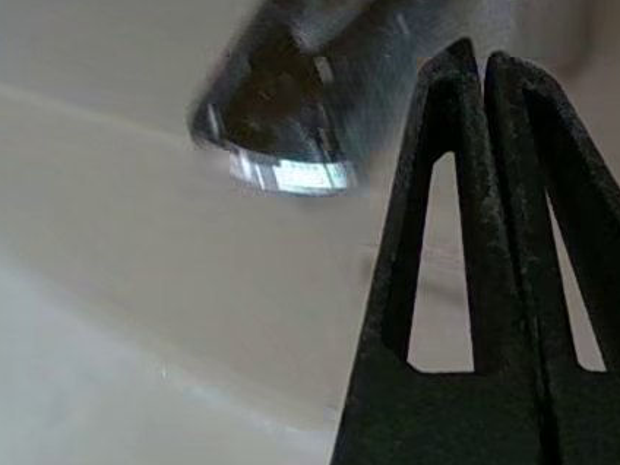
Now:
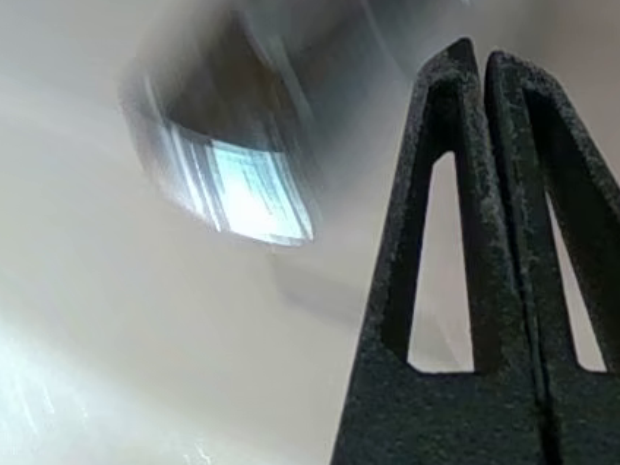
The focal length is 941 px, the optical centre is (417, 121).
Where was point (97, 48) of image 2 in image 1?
[178, 66]
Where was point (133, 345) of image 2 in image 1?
[238, 338]
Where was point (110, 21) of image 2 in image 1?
[188, 40]
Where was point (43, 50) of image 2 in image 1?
[131, 72]
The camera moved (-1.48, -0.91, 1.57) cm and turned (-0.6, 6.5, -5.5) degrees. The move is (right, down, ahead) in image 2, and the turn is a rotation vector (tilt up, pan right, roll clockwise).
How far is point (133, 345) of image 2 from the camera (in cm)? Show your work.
In image 1: (238, 338)
Lens distortion: small
With the camera's turn undone = (238, 338) rotated by (0.6, -6.5, 5.5) degrees = (105, 310)
Disparity in y = 310 − 345 = -35 px
Pixels from centre = 310 − 121 = 189 px
Depth = (focal length × move down − pixels from centre × move ahead) / disparity = (941 × (-0.91) − 189 × 1.57) / (-35) = (-856.31 − 296.73) / (-35) = -1153.04 / (-35) = 32.9 cm
